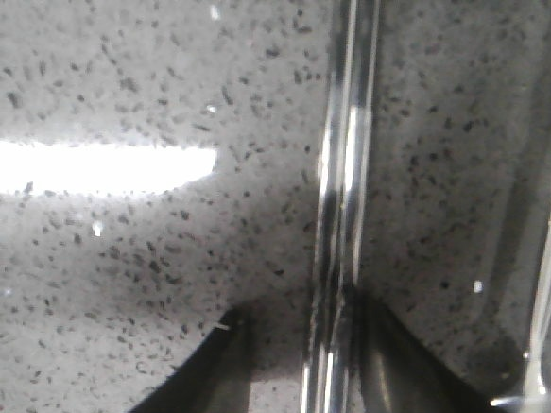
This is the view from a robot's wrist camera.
Operator: Which direction, left or right, aligns the end effector with the thin shiny metal utensil at (530, 402)?
Robot: right
